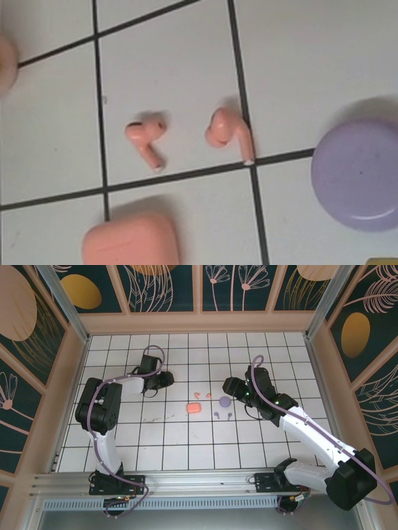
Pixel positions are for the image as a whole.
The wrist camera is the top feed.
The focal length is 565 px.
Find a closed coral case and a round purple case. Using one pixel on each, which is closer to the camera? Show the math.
Closed coral case: at (132, 257), depth ≈ 29.9 cm
Round purple case: at (370, 172), depth ≈ 23.7 cm
Comparison: 23.7 < 29.9
Closer: round purple case
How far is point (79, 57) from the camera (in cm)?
37.7
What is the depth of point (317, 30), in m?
0.281
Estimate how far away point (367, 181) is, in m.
0.237
